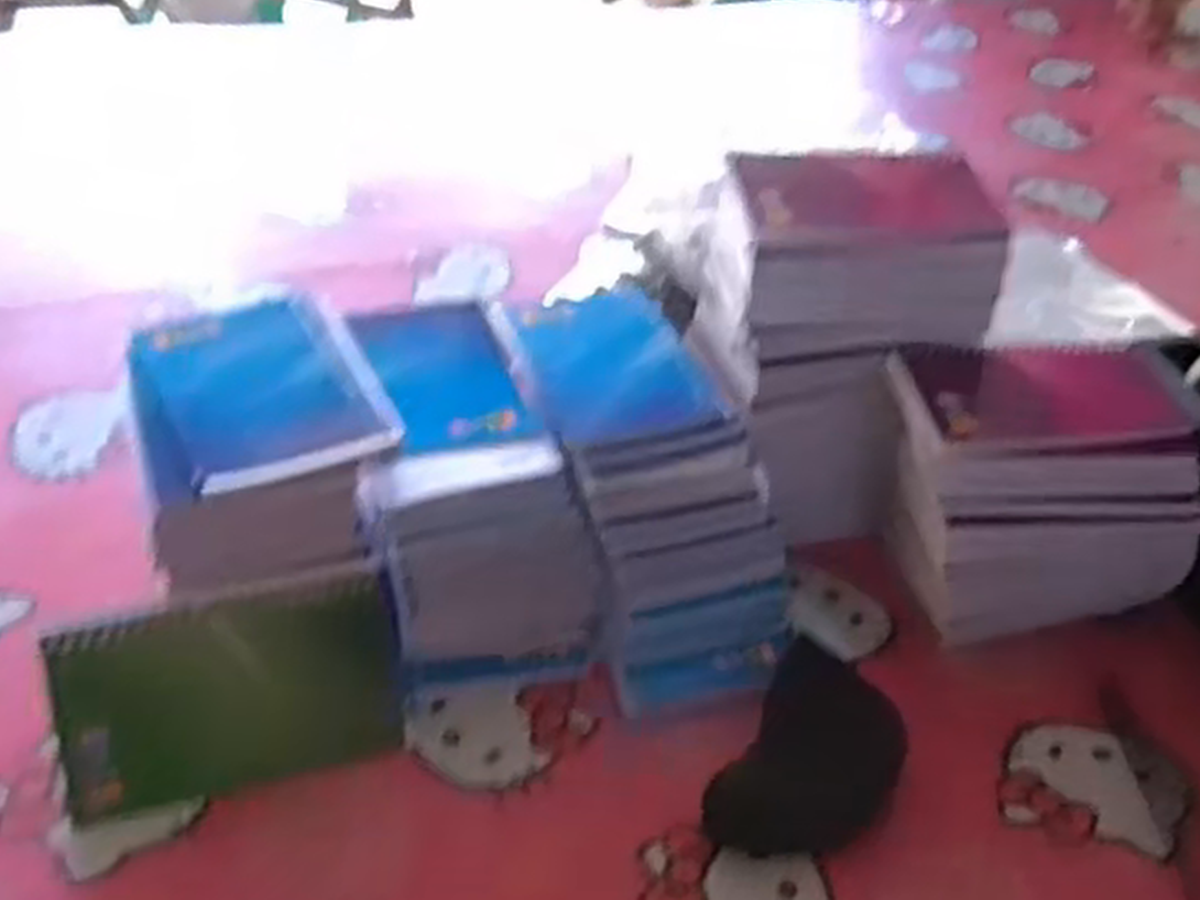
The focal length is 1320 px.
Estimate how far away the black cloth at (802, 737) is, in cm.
57.3
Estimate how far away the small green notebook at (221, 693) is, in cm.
54.9
